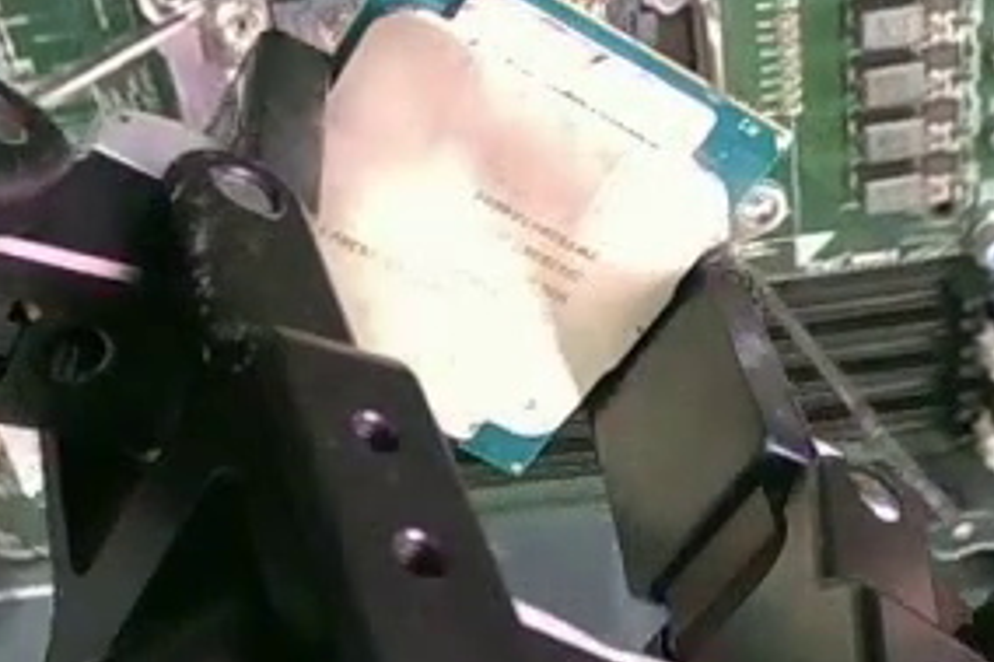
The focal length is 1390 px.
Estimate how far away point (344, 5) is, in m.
0.23
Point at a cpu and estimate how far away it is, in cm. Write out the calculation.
Pixel: (512, 201)
Edge pixels: (324, 112), (659, 310)
Span in pixels = √((659 − 324)² + (310 − 112)²) = 389 px
Real span ≈ 4.2 cm
Depth = focal length × real span / span in pixels = 1390 × 4.2 / 389 = 15.0 cm
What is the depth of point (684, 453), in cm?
14.1
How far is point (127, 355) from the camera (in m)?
0.11
